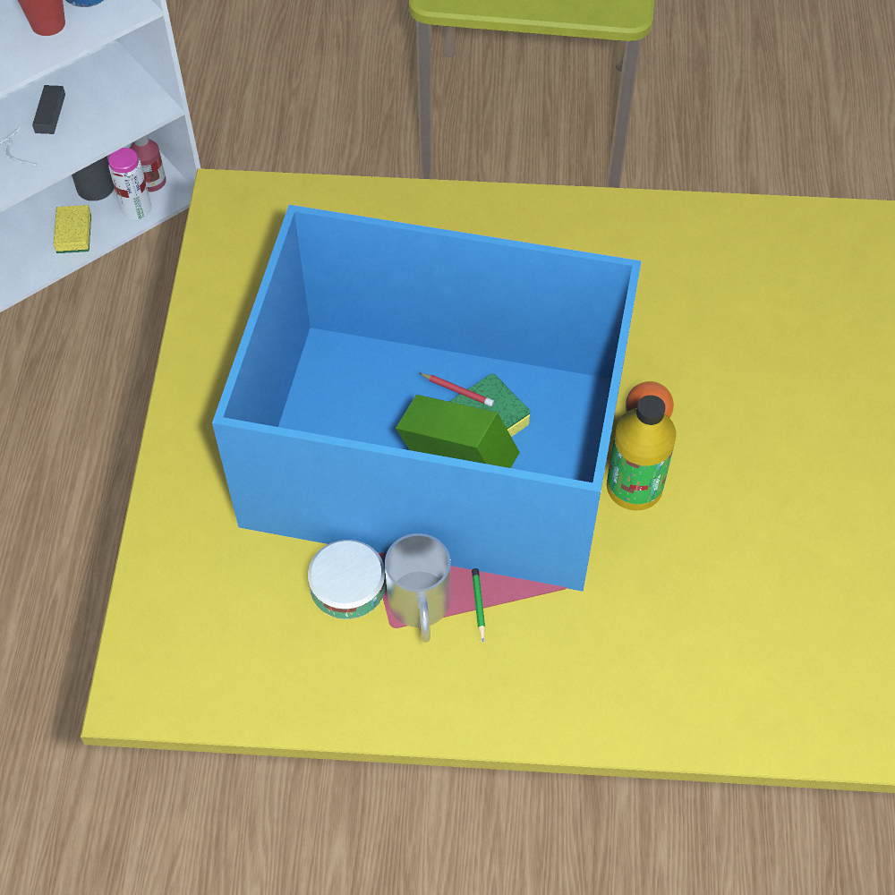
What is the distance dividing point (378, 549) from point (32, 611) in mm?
1059

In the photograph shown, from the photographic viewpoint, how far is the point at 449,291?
170.1 cm

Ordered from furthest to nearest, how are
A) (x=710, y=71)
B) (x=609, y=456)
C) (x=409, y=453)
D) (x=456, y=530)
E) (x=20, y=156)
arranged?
(x=710, y=71)
(x=20, y=156)
(x=609, y=456)
(x=456, y=530)
(x=409, y=453)

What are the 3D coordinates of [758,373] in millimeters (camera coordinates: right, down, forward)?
(381, -90, 1787)

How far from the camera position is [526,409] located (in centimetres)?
172.0

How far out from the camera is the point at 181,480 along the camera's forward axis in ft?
5.603

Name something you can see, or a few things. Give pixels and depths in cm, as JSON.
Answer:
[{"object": "mug", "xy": [418, 571], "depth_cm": 163.6}, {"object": "pen", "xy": [458, 389], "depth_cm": 172.7}]

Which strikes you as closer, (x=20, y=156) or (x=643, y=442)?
(x=643, y=442)

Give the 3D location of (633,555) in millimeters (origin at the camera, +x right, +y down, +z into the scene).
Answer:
(211, 122, 1654)

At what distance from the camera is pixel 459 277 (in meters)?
1.676

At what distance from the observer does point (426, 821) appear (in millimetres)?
2292

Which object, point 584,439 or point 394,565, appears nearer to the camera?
point 394,565

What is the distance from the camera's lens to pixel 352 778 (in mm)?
2329

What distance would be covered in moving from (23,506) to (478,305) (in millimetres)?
1215

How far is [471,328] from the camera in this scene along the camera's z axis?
1752 millimetres

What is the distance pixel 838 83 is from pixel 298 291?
1854 mm

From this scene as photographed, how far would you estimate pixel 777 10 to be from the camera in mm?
3273

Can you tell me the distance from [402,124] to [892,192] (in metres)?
1.025
